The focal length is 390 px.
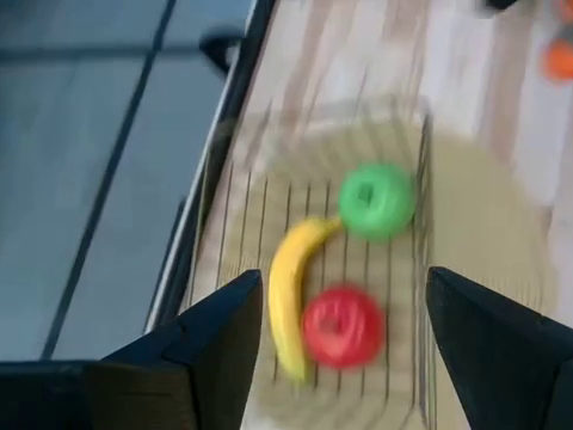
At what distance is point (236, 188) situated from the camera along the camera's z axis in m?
0.538

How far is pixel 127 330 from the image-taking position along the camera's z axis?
1.727m

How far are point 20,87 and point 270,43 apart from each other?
2839 mm

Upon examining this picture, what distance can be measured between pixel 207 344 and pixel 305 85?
1.685 ft

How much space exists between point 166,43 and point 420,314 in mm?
2224

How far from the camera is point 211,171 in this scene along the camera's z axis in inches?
21.95

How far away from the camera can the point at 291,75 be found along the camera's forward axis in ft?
1.811

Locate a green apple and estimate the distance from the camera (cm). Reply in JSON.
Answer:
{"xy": [376, 200], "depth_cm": 37.0}

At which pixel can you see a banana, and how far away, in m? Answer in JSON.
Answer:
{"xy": [290, 293], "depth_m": 0.414}

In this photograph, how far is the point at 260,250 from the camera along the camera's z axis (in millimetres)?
493

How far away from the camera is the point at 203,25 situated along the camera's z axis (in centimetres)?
208.4

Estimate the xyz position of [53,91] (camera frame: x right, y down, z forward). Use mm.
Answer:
(-1481, -786, 2531)

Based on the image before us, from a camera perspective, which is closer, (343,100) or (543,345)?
(543,345)

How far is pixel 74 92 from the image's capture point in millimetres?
2420

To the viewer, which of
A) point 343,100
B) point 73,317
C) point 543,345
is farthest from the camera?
point 73,317

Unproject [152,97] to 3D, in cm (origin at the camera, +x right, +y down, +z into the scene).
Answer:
(-70.8, -62.3, 208.8)

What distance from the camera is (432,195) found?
1.358 ft

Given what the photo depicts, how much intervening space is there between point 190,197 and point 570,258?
1.515 feet

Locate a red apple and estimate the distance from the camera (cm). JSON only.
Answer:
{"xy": [340, 325], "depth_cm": 34.9}

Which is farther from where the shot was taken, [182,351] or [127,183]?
[127,183]
